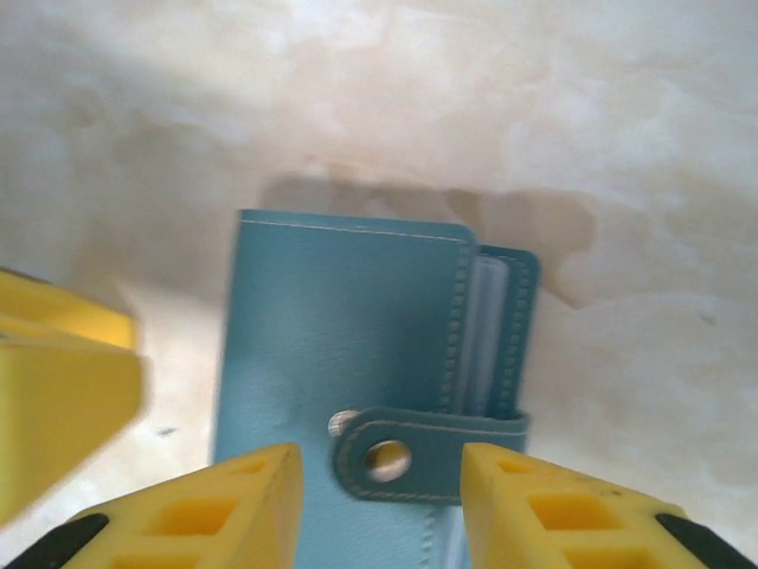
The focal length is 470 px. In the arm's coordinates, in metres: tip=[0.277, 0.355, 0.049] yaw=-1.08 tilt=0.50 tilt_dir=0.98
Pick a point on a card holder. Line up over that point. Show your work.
Card holder: at (377, 332)
Spot straight below the gripper: (396, 444)
Error right in the image ≈ -0.006 m
Error up in the image ≈ 0.025 m
Image right, in the arm's axes = (cos(yaw), sin(yaw)) = (cos(-1.08), sin(-1.08)) = (0.471, -0.882)
Image up, in the arm's axes = (-sin(yaw), cos(yaw)) = (0.882, 0.471)
Move = error right * image right + error up * image up = -0.006 * (0.471, -0.882) + 0.025 * (0.882, 0.471) = (0.019, 0.017) m
New position = tip + move = (0.277, 0.355) + (0.019, 0.017) = (0.296, 0.372) m
Length of the move = sqrt(0.019^2 + 0.017^2) = 0.025 m
Lined up to begin with (within 0.02 m)? 0.025 >= 0.02, so no
